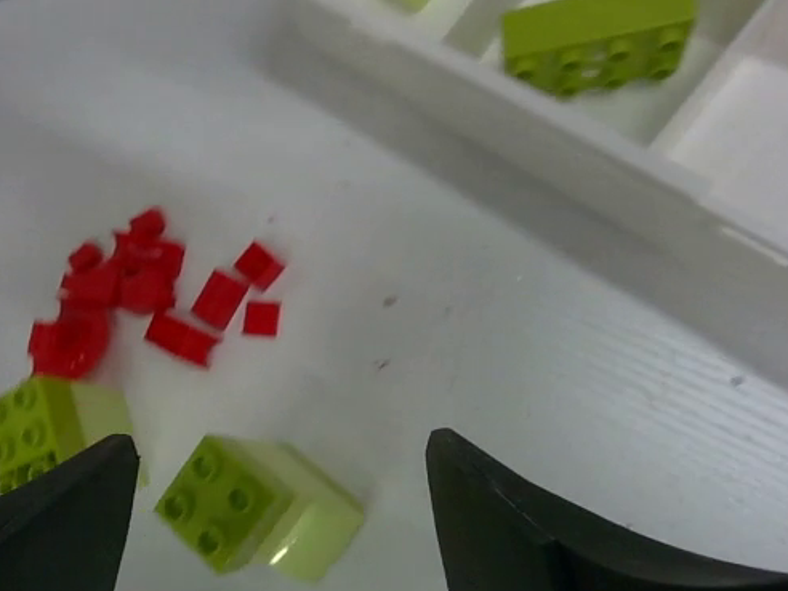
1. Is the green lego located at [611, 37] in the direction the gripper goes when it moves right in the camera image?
yes
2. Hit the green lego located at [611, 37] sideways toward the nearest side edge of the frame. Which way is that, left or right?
right
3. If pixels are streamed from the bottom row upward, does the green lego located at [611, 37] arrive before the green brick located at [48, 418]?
no
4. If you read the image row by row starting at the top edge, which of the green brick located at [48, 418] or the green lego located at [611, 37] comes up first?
the green lego
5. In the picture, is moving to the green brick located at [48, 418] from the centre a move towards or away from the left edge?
towards
